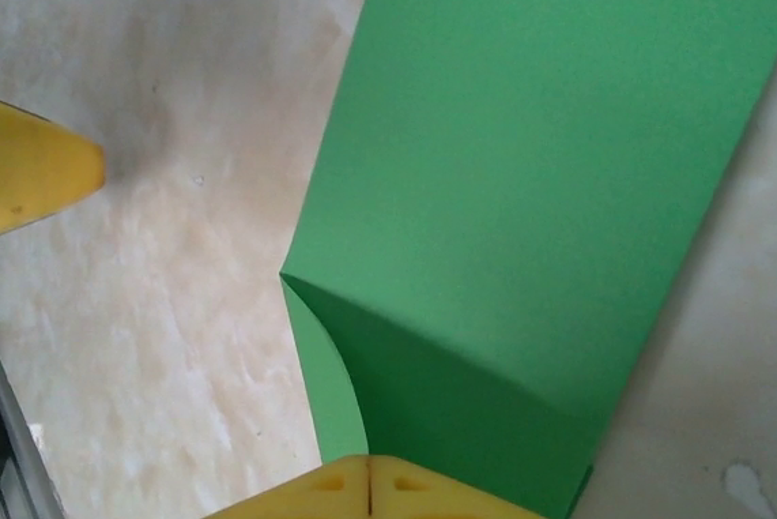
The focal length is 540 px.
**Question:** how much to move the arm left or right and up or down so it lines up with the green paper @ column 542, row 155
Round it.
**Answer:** right 0.04 meters, up 0.05 meters

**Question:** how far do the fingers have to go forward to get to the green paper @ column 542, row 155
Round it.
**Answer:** around 0.04 meters

